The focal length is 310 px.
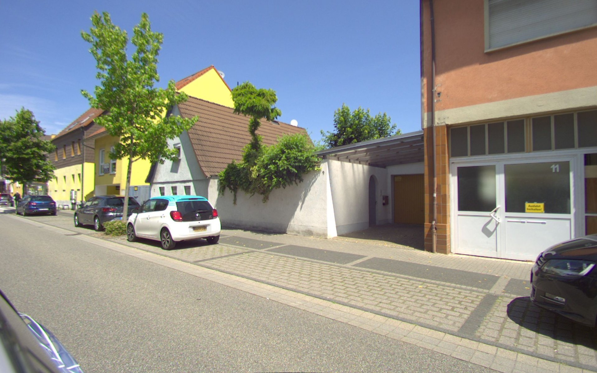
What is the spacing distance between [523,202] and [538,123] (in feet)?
5.75

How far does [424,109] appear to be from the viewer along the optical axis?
323 inches

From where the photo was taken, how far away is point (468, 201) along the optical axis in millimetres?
7802

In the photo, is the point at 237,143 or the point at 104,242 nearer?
the point at 104,242

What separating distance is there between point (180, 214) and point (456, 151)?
7.49 meters

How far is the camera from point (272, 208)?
38.9 ft

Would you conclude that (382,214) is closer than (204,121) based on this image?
Yes

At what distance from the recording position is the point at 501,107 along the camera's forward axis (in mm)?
7137

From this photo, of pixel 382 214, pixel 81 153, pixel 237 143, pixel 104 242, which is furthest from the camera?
pixel 81 153

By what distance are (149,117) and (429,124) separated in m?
10.8

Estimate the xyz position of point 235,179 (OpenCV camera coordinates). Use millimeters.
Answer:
(-2383, -253, 12670)

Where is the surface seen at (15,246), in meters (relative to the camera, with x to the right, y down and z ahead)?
(-7.96, 1.69, 8.85)

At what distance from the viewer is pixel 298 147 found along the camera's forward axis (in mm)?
10735

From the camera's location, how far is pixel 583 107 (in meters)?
6.49

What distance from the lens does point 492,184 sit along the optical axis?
755 cm

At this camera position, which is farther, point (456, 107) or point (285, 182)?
point (285, 182)

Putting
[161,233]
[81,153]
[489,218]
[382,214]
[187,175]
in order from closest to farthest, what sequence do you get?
[489,218] → [161,233] → [382,214] → [187,175] → [81,153]

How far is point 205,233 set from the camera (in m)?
8.79

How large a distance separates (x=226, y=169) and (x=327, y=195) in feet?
16.0

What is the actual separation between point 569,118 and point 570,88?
62 cm

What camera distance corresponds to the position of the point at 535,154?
696cm

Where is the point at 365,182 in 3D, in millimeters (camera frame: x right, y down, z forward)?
(2825, -115, 12202)

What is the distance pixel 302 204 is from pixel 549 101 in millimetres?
7099
